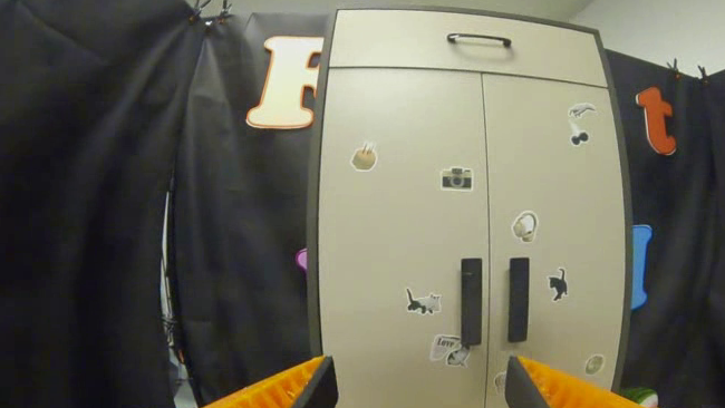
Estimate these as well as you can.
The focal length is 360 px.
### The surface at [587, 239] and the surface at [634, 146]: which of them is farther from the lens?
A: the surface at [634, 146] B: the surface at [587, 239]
A

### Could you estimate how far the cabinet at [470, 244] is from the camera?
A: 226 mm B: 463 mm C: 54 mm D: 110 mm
B

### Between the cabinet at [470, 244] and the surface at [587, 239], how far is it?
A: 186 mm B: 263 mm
A

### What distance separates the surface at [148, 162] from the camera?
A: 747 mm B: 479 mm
A

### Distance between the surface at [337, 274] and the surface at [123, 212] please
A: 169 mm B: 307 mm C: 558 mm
C

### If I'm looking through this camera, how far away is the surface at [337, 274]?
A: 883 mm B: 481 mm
B

